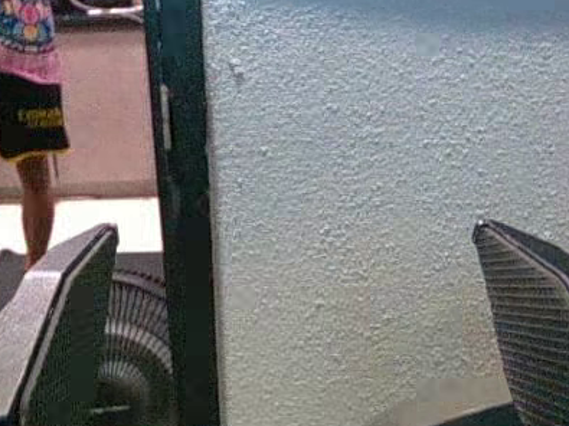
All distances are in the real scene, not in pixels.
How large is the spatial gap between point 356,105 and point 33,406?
28.8cm

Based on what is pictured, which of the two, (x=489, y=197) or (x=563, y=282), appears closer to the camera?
(x=563, y=282)

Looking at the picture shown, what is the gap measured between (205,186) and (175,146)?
0.030 m

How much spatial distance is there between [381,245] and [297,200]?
0.061 metres

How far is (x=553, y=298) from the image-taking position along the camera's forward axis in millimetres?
92

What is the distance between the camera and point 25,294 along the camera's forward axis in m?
0.083

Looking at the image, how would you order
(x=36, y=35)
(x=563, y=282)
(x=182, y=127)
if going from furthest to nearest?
(x=36, y=35) > (x=182, y=127) > (x=563, y=282)

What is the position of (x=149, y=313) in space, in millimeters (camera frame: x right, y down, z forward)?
(-165, 120, 705)

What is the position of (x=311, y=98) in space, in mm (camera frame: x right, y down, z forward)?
(15, -66, 332)

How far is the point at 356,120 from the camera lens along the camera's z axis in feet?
1.114

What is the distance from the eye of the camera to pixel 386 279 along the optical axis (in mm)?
382

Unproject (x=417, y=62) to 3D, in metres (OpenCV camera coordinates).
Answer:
(0.074, -0.085, 0.331)

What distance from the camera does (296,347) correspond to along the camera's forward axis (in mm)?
396

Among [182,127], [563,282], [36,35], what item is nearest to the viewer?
[563,282]

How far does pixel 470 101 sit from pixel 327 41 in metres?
0.092

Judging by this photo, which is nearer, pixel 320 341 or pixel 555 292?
pixel 555 292

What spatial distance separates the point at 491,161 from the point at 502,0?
9.3 centimetres

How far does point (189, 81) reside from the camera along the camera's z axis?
32.0 cm

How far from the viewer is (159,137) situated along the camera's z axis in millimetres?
336

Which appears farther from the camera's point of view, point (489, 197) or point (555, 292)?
point (489, 197)

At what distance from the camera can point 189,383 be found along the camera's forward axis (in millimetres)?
403

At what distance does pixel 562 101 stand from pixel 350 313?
0.592 feet

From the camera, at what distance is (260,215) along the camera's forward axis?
0.355 metres
